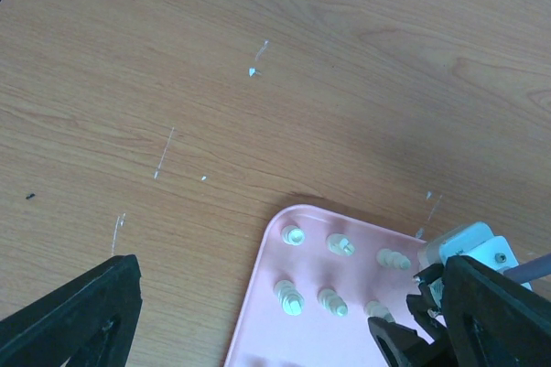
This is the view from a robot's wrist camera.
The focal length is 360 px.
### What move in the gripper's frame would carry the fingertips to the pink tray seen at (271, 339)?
1.7 centimeters to the left; 19.6 centimeters down; 13.0 centimeters forward.

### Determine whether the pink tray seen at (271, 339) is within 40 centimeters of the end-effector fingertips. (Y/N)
Y.

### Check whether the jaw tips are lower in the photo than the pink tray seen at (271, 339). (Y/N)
N.

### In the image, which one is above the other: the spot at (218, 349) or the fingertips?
The fingertips.

